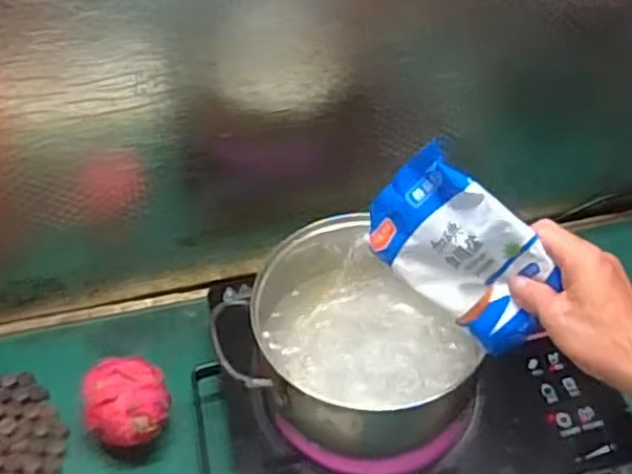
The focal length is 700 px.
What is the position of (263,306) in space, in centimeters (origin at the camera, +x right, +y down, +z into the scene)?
(-5.2, 6.8, 74.8)

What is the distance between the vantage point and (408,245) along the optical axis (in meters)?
0.568

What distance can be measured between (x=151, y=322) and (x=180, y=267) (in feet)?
0.242

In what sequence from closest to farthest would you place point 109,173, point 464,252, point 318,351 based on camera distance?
point 464,252 < point 318,351 < point 109,173

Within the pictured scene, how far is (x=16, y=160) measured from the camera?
0.732 metres

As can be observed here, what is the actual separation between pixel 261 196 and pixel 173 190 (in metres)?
0.124

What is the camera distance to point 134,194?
835 millimetres

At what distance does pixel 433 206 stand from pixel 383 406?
0.235m

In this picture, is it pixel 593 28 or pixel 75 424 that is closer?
pixel 75 424

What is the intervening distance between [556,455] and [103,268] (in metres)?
0.550

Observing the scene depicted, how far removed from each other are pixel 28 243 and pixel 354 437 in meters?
0.430

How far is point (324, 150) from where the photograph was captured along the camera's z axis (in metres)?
0.919

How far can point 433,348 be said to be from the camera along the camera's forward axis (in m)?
0.733

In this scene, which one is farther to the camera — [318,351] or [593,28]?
[593,28]

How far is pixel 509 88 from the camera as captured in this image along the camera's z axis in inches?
37.87

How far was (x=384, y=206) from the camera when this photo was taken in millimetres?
569

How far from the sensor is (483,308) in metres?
0.556

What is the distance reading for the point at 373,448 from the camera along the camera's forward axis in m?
0.674

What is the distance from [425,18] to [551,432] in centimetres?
47.0

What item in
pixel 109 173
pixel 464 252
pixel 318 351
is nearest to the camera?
pixel 464 252

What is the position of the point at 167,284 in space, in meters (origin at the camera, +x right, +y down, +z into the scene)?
(-0.184, 0.055, 0.912)

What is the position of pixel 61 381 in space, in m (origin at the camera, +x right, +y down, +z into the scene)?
(-0.276, 0.152, 0.819)

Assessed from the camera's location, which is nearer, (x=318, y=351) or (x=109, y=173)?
(x=318, y=351)
